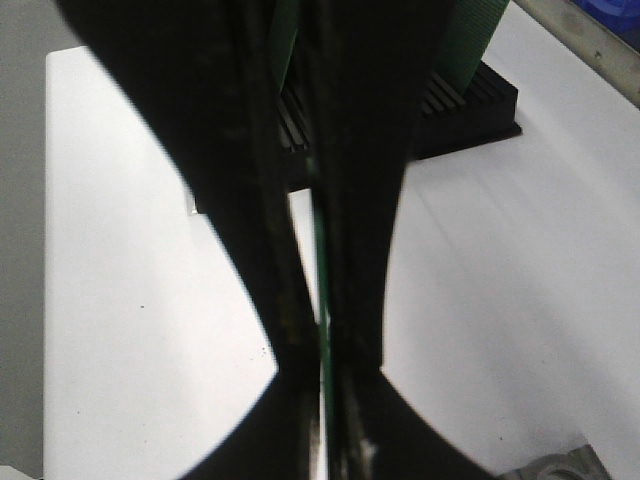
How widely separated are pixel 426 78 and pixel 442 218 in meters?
0.30

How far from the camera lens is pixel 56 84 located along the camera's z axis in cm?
45.7

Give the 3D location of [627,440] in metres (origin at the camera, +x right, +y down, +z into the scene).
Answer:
(0.165, 0.113, 0.263)

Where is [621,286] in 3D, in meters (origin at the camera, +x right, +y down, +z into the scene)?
(0.196, 0.037, 0.321)

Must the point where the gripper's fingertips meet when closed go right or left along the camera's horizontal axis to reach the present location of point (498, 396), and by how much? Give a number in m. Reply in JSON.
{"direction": "right", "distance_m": 0.099}

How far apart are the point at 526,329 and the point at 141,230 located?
264 millimetres

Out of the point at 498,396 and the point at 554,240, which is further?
the point at 554,240

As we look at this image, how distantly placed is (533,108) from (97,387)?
1.300 ft

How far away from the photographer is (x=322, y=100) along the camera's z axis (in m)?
0.07

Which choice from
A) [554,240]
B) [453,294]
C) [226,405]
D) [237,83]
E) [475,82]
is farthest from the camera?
[475,82]

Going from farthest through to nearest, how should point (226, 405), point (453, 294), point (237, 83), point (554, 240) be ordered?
point (554, 240) > point (453, 294) > point (226, 405) > point (237, 83)

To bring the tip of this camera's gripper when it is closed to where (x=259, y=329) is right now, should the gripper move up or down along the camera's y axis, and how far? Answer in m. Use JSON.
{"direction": "down", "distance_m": 0.030}

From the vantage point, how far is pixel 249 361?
29.1cm

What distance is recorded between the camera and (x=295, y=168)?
366mm

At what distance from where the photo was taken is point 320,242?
0.09 m

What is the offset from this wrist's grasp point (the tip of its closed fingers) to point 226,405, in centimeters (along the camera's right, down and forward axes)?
(-5.3, 6.7, 15.9)

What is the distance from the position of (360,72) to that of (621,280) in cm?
32.5

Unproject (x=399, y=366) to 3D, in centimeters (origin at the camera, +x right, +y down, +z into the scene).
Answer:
(4.8, 8.1, 28.9)

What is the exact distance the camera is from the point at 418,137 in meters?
0.38

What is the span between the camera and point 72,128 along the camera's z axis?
1.376 ft

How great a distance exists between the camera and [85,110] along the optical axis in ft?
1.42

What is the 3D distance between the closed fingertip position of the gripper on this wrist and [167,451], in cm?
18.7

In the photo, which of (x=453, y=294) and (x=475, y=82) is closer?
(x=453, y=294)

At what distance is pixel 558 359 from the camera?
291mm

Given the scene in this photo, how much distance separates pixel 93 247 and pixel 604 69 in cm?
45.7

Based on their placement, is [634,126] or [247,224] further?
[634,126]

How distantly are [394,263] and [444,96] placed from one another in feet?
0.48
